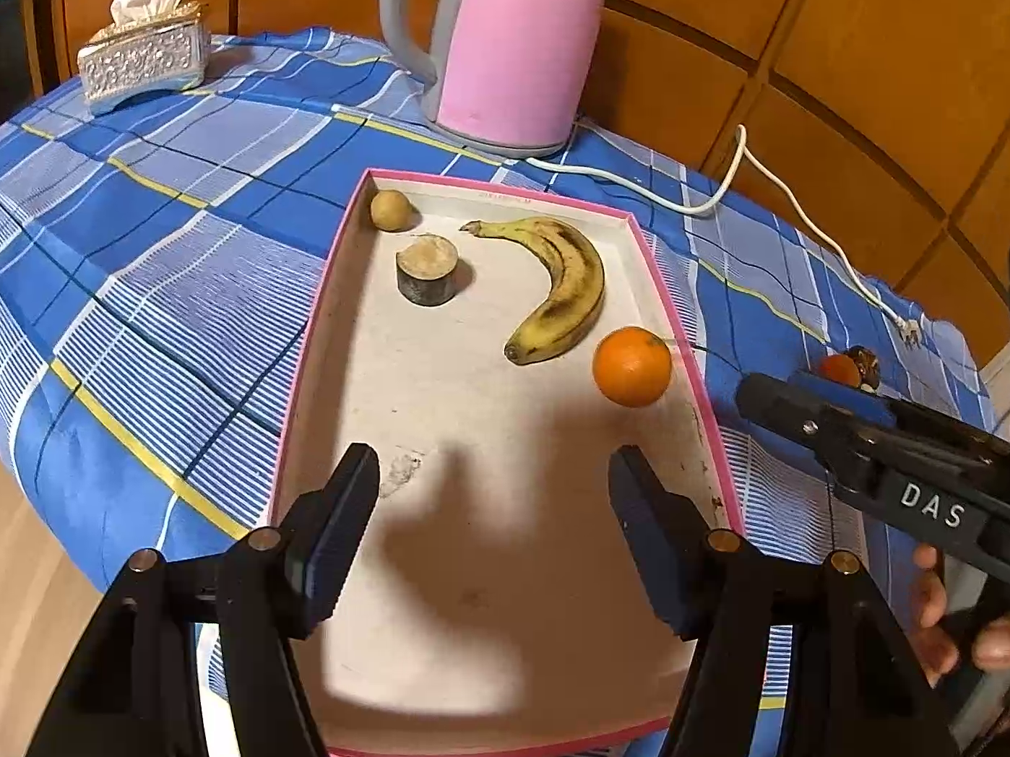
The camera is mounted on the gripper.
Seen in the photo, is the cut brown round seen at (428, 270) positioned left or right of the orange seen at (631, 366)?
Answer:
Left
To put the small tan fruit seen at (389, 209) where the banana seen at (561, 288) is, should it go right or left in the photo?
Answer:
Right
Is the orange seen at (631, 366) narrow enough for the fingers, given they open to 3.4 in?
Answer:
Yes
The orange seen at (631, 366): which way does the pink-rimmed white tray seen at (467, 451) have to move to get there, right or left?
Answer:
Right
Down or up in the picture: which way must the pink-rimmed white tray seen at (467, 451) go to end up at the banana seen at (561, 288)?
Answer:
Up
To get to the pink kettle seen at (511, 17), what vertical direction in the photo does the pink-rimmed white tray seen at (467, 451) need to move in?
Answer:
Up
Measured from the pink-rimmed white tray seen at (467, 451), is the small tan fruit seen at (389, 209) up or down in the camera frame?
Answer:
Up
